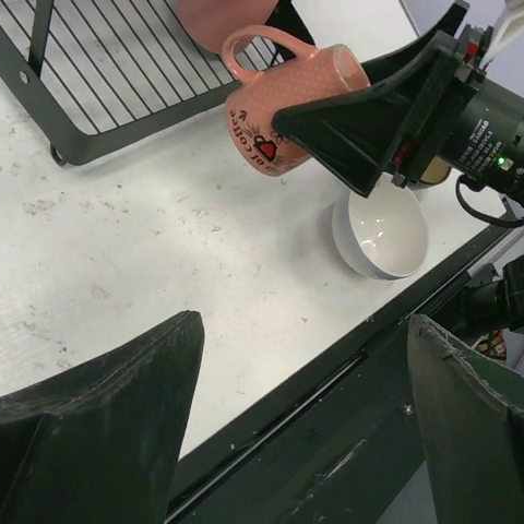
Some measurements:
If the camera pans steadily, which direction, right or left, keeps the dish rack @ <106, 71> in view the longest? Left.
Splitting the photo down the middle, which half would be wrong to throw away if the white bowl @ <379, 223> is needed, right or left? Right.
